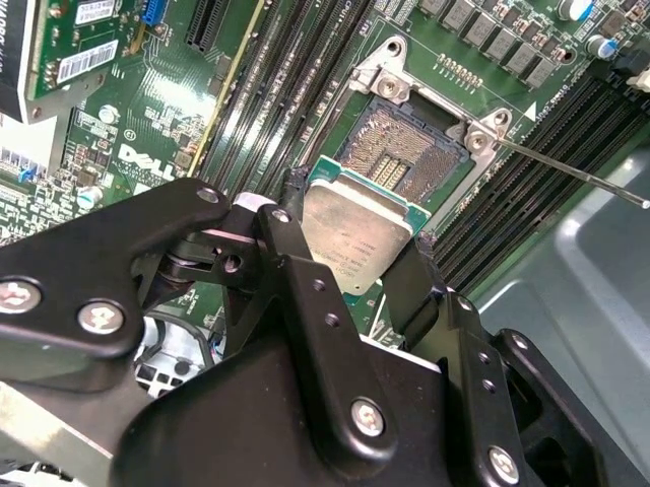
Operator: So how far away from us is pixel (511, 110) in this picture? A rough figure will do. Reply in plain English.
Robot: Close to 0.17 metres.
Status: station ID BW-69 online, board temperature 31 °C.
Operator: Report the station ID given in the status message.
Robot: BW-69
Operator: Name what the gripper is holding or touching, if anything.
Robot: A computer processor chip
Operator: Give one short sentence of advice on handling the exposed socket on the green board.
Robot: Avoid touching the delicate contacts inside the socket.
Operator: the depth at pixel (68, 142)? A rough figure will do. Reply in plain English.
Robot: Looks like 0.18 metres.
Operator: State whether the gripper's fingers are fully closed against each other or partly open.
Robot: Partly open
